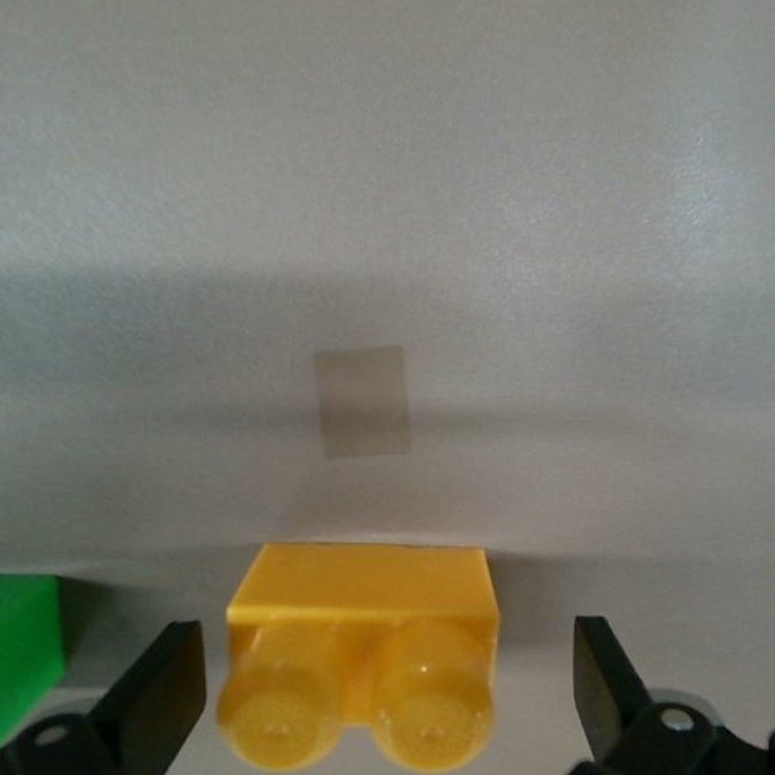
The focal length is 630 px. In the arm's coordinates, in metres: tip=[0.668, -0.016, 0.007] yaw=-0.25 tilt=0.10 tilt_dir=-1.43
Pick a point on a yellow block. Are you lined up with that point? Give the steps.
Yellow block: at (349, 633)
Going straight down, the gripper lands at: (392, 631)
Offset right in the image ≈ -0.009 m
Offset up in the image ≈ 0.011 m
Image right, in the arm's axes = (cos(yaw), sin(yaw)) = (cos(-0.25), sin(-0.25)) = (0.969, -0.247)
Image up, in the arm's axes = (-sin(yaw), cos(yaw)) = (0.247, 0.969)
Move = offset right · image right + offset up · image up = -0.009 · (0.969, -0.247) + 0.011 · (0.247, 0.969) = (-0.006, 0.013) m
Goal = tip + move = (0.668, -0.016) + (-0.006, 0.013) = (0.662, -0.003) m
Length of the move = √((-0.006)² + 0.013²) = 0.014 m
Lined up (within 0.02 m)? 0.014 < 0.02, so yes
